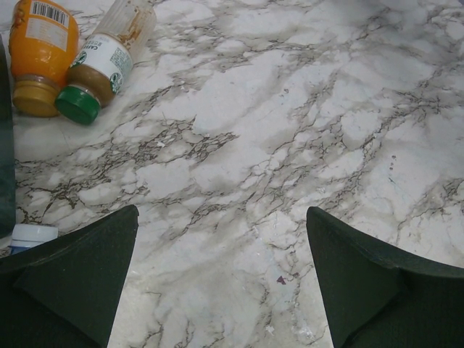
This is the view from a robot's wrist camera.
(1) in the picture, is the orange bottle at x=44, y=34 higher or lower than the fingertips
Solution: In the picture, the orange bottle at x=44, y=34 appears higher than the fingertips.
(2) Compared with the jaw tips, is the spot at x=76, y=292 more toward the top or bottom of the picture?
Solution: The spot at x=76, y=292 is closer to the bottom edge than the jaw tips.
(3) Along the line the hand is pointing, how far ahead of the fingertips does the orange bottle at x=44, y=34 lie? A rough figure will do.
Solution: 0.22m from the fingertips.
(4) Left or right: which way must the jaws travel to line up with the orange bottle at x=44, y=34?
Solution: It's left for the orange bottle at x=44, y=34.
